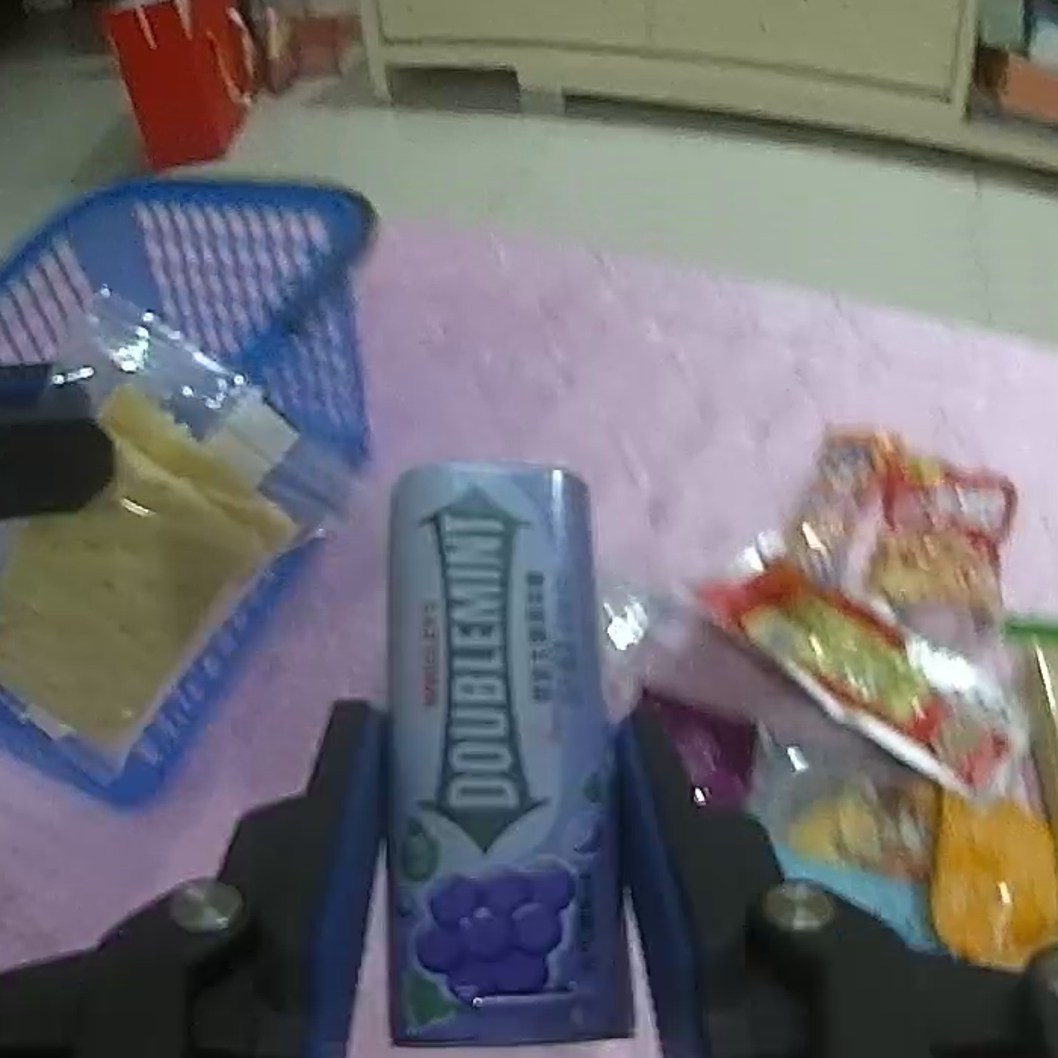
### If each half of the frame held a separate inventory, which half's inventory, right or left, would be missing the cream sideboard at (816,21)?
Left.

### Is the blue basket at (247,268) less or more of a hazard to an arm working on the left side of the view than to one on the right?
More.

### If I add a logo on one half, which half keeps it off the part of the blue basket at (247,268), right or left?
Right.

